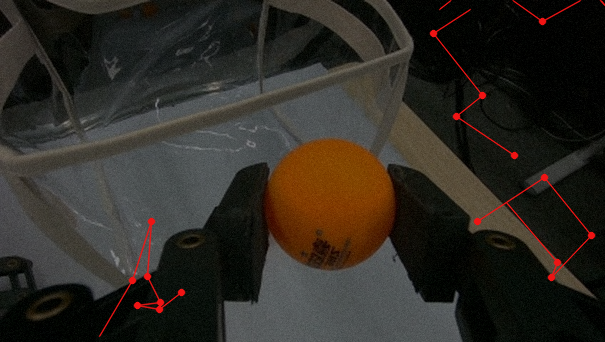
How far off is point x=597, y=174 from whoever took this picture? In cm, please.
132.6 centimeters.
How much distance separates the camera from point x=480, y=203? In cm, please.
42.5 centimeters.
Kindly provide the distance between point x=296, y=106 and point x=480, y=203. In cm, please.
29.2 centimeters.
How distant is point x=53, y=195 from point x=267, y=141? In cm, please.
28.3 centimeters.
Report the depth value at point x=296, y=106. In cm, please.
45.7 centimeters.
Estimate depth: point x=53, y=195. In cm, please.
14.5 centimeters.
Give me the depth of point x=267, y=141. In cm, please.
41.4 centimeters.
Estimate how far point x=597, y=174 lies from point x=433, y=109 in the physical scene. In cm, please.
73.5 centimeters.
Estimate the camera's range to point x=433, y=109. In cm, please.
143.9 centimeters.
